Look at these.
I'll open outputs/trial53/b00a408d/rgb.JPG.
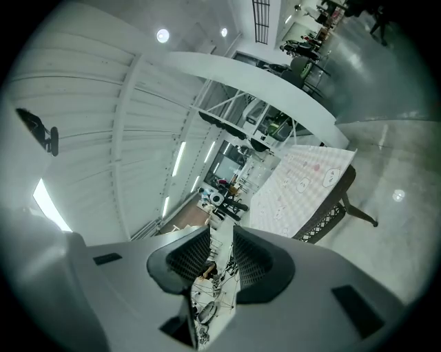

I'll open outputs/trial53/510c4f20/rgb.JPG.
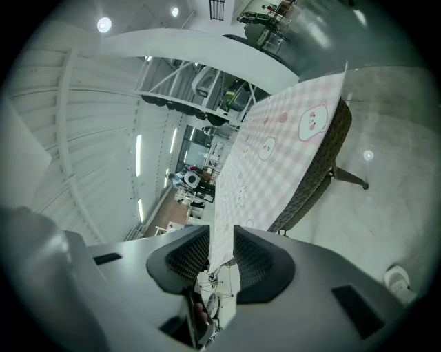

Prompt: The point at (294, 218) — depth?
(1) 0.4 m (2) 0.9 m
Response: 1

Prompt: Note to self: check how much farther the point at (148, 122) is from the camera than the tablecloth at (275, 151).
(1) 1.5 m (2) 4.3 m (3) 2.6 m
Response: 3

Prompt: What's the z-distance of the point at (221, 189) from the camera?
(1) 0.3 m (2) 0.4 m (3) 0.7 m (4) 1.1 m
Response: 3

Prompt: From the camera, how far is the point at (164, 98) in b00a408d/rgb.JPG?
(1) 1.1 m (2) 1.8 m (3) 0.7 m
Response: 2

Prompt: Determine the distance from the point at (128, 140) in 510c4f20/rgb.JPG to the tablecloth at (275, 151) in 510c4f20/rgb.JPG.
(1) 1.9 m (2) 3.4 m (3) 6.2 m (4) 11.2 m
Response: 2

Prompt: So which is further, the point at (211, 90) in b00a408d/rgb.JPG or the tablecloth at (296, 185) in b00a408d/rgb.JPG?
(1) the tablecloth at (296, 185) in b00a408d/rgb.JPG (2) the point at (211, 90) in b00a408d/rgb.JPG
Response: 2

